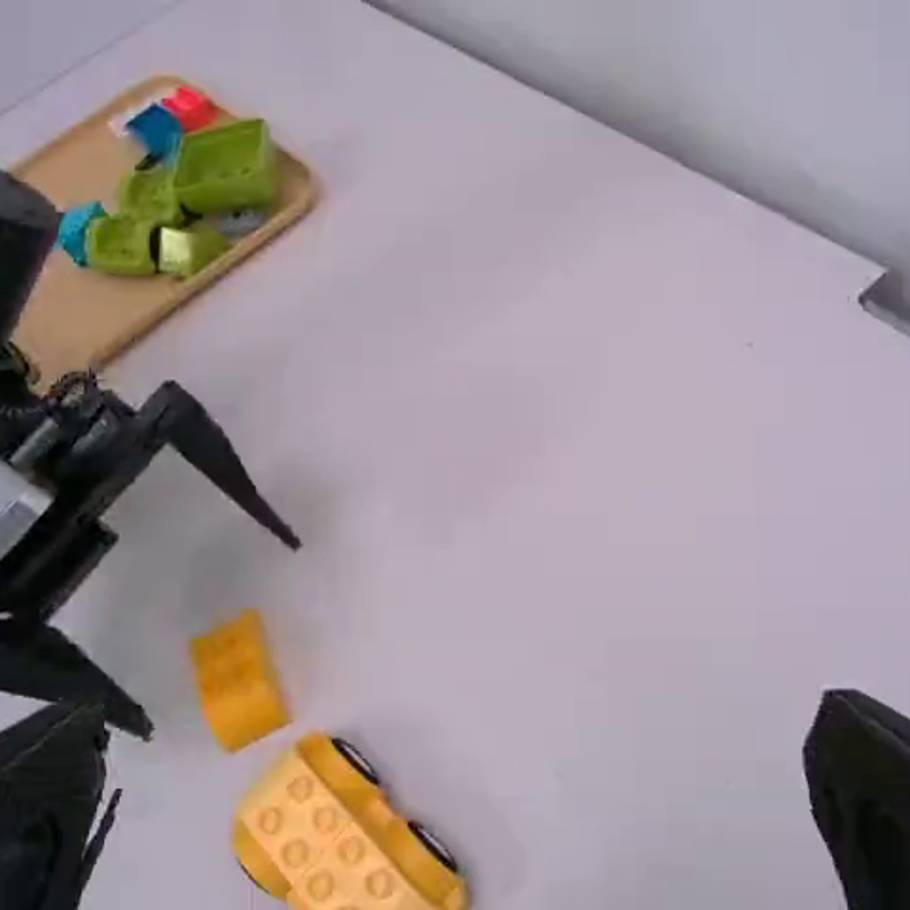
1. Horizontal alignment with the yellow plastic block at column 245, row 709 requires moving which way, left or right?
left
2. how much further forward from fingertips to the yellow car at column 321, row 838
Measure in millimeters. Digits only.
121
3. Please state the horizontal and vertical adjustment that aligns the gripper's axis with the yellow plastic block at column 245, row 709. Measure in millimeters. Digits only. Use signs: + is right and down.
[-97, 175]
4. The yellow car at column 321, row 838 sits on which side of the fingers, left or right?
left
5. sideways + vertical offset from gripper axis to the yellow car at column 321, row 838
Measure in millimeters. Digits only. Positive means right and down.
[-52, 179]
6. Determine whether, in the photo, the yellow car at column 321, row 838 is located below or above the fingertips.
below
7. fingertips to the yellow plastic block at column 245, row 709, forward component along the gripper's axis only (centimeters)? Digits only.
18.4
